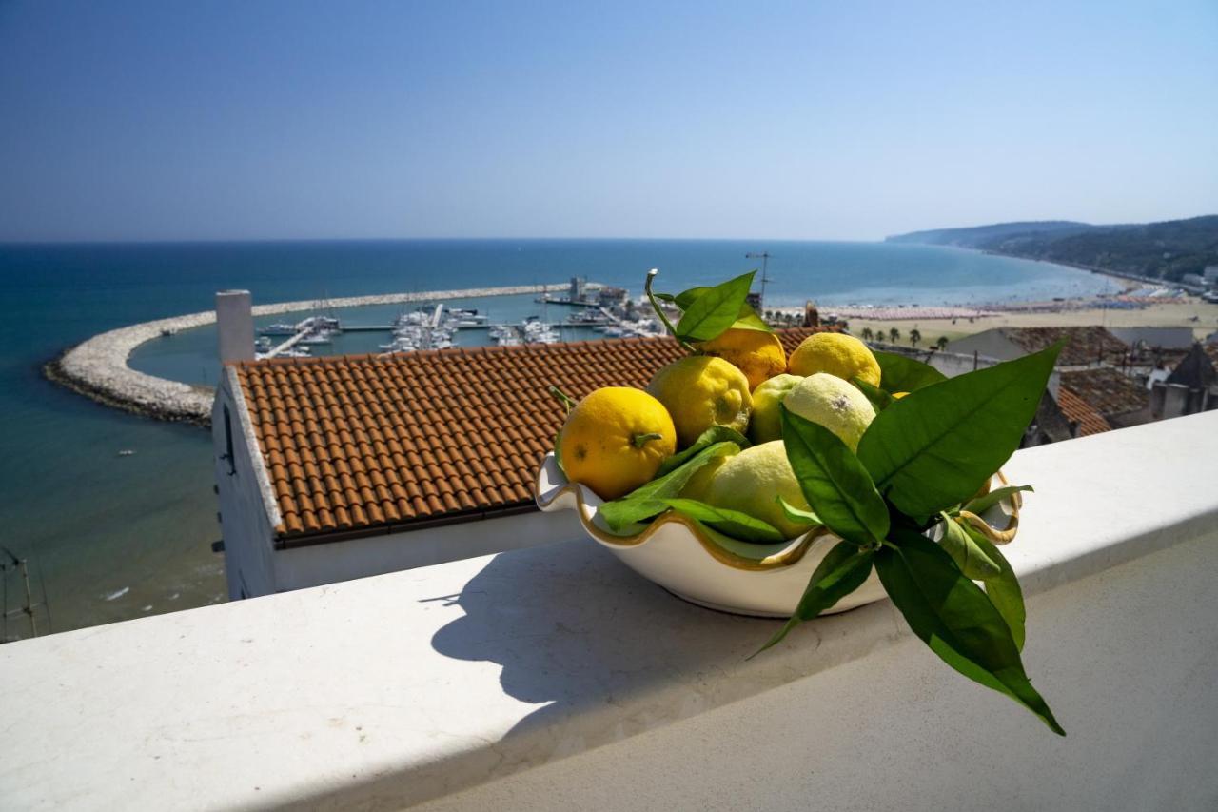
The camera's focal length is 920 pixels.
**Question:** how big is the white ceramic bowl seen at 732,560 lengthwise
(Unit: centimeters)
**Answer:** 30.1

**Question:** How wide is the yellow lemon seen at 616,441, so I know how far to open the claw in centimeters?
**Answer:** 7.0

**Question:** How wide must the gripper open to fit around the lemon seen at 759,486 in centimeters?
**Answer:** 7.1

